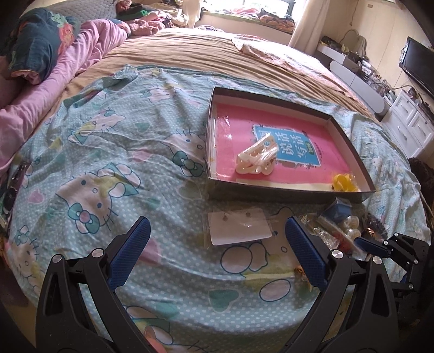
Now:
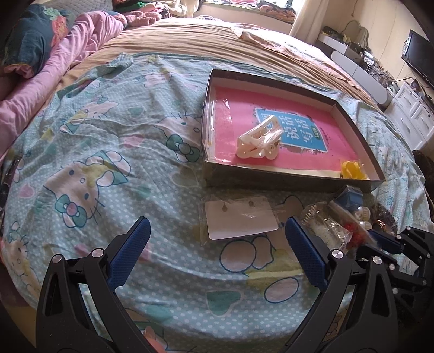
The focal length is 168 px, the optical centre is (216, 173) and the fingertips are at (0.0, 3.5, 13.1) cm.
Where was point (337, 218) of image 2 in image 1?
[326, 227]
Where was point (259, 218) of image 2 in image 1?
[255, 227]
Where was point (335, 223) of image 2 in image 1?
[323, 231]
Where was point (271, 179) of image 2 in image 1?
[266, 193]
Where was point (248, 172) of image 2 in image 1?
[246, 187]
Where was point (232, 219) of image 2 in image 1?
[231, 227]
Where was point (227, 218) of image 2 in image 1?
[227, 226]
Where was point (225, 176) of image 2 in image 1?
[225, 190]
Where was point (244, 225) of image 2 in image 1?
[242, 233]
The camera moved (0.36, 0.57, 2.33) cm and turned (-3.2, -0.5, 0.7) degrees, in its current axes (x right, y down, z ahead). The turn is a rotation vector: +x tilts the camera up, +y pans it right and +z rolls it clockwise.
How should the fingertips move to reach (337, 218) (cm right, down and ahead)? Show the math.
Same point in image 1: (326, 227)
Lens distortion: too large to triangulate
Estimated depth ≈ 14.9 cm
Right of the camera ≈ 13.8 cm
Down from the camera ≈ 5.1 cm
Offset = (right, down, depth) - fingertips = (13.8, 5.1, 14.9) - (0.0, 3.5, 13.1) = (13.8, 1.6, 1.8) cm
Between the fingers? no
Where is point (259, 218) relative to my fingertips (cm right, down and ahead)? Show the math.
Same point in image 1: (255, 227)
Lens distortion: small
With the camera's turn undone = (255, 227) rotated by (3.2, 0.5, -0.7) degrees = (257, 216)
Disparity in x = 257 - 259 = -2 px, too small to triangulate
Estimated depth ≈ 14.7 cm
Right of the camera ≈ 4.0 cm
Down from the camera ≈ 4.2 cm
Offset = (right, down, depth) - fingertips = (4.0, 4.2, 14.7) - (0.0, 3.5, 13.1) = (4.0, 0.7, 1.6) cm
Between the fingers? maybe
